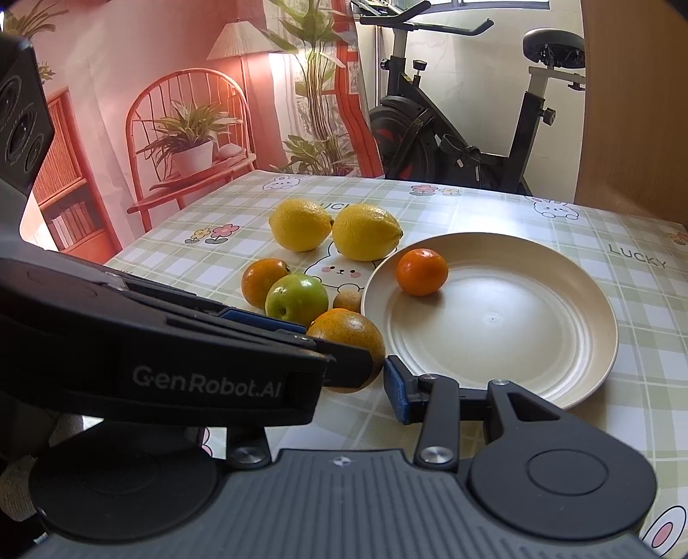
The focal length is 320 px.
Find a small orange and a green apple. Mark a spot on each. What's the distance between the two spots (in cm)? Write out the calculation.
Small orange: at (421, 268), depth: about 23.6 cm
Green apple: at (297, 297), depth: about 21.8 cm
Offset in the image plane: about 9.2 cm
Depth offset = 23.6 - 21.8 = 1.8 cm
Total distance = sqrt(offset in the image plane^2 + depth offset^2) = sqrt(9.2^2 + 1.8^2) = 9.4 cm
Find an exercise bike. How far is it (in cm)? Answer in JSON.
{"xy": [421, 146], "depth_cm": 108.9}
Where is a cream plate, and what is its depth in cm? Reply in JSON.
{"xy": [517, 313], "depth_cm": 21.8}
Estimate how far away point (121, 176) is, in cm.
69.9
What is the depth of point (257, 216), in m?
0.439
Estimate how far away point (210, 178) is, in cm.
89.5
